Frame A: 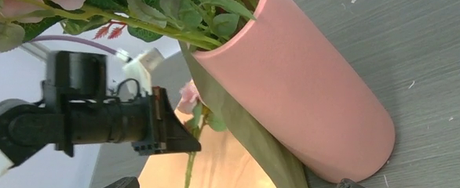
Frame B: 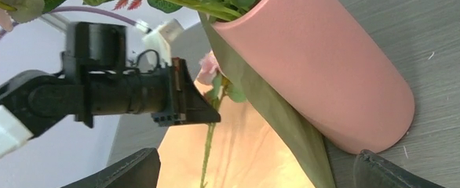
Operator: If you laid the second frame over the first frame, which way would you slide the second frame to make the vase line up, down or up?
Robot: Down.
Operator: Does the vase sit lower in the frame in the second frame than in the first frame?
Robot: No.
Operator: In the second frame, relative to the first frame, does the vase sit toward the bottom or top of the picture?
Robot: Top.
